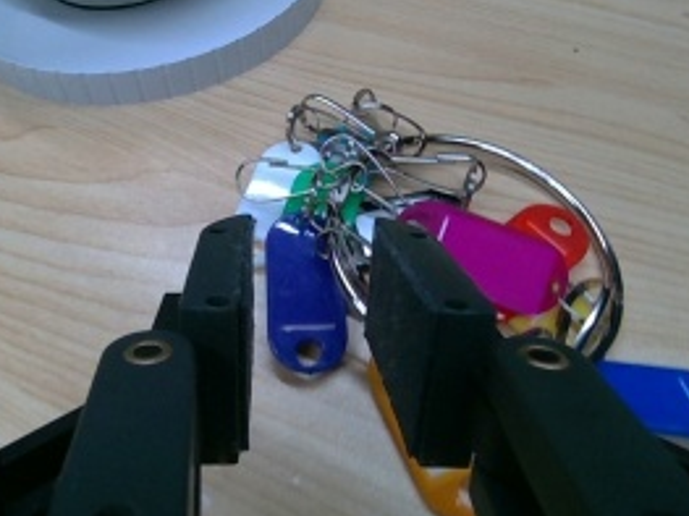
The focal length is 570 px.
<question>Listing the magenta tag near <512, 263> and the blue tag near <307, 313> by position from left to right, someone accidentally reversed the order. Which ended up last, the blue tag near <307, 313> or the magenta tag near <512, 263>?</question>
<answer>The blue tag</answer>
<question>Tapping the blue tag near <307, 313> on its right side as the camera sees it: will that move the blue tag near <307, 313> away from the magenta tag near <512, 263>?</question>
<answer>Yes</answer>
